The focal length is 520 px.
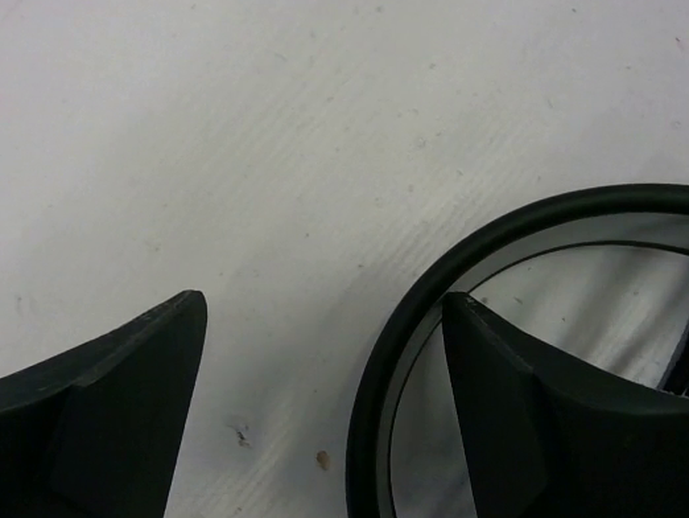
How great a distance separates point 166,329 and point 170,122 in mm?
81

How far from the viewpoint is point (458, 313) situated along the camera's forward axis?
0.130 meters

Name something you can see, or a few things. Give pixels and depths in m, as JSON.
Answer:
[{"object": "curved black headband", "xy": [372, 410], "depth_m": 0.137}]

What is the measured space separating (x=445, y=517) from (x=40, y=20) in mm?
213

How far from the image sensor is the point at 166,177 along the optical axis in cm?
16.9

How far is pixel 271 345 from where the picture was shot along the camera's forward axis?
16.0 centimetres

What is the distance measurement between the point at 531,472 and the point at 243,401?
0.097 m

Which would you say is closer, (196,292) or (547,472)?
(547,472)

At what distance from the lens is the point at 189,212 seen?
16.7cm

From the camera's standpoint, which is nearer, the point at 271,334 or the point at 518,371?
the point at 518,371

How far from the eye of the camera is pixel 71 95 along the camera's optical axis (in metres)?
0.175

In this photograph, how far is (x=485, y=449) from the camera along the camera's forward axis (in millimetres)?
110

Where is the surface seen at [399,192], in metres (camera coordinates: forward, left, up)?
(0.162, -0.017, 0.021)

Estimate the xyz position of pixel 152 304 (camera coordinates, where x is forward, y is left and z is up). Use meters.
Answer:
(0.164, 0.061, -0.015)

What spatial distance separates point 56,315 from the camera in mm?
167

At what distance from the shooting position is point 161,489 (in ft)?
0.390

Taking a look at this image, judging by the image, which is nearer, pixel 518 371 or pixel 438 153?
pixel 518 371

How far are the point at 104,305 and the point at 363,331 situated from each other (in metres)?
0.084
